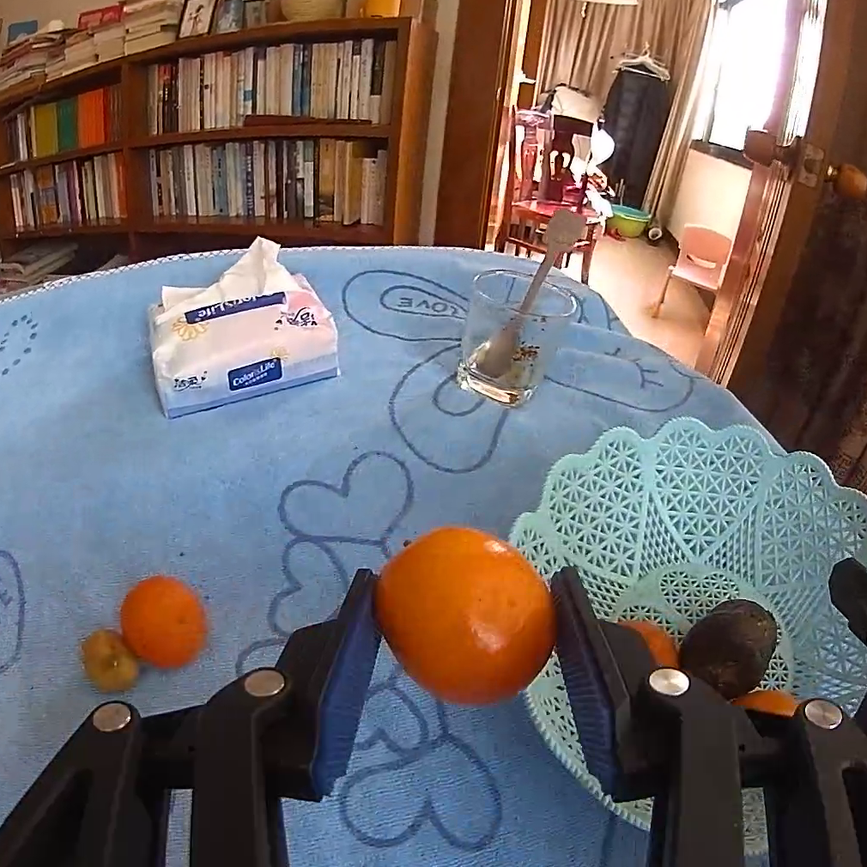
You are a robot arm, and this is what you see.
Input: The orange near (x=463, y=610) — depth?
a) 2 centimetres
b) 5 centimetres
c) 10 centimetres
Output: c
Input: Not the length, the width: how wide is the orange near (x=463, y=610)?
a) 2 centimetres
b) 3 centimetres
c) 1 centimetre
Output: b
